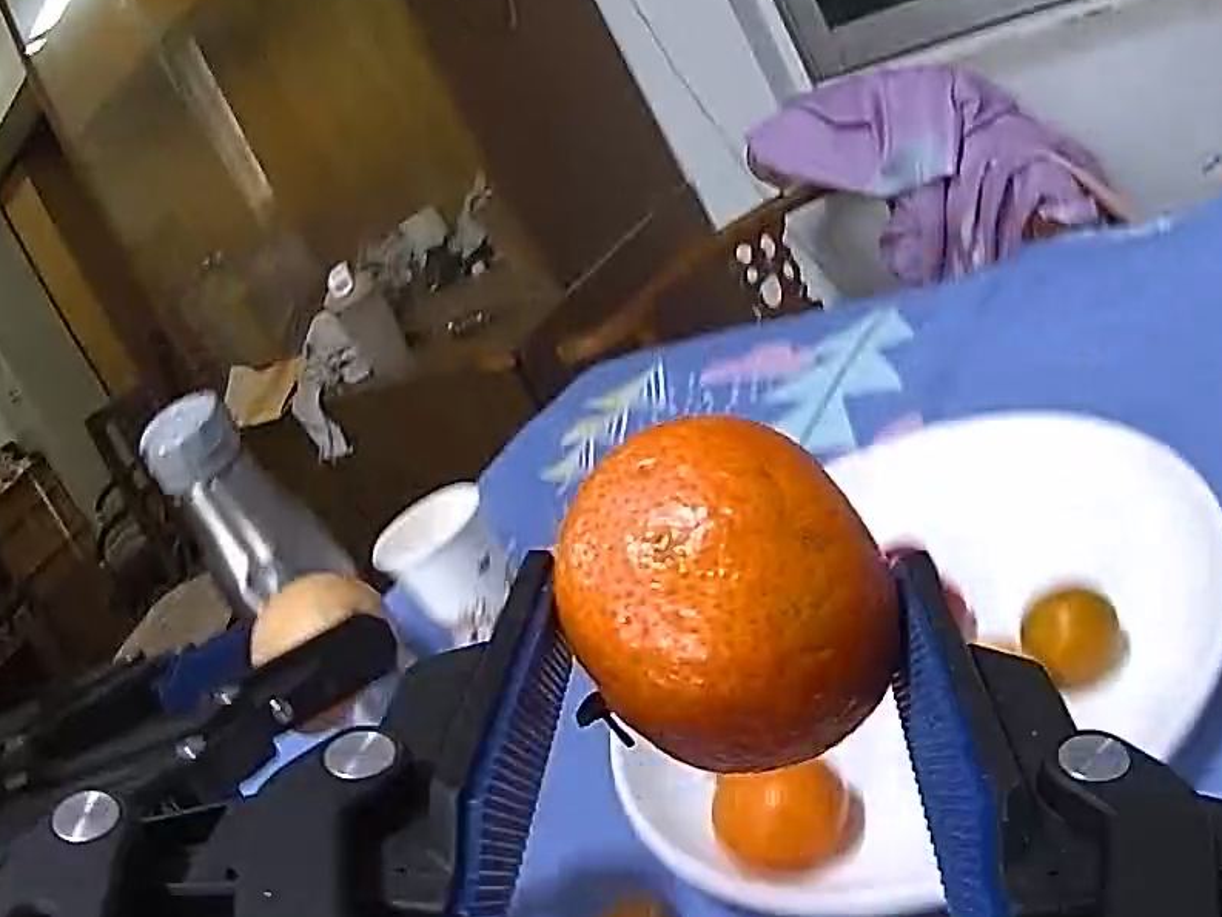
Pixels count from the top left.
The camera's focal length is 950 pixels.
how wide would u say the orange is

About 1.5 inches, judging by the image.

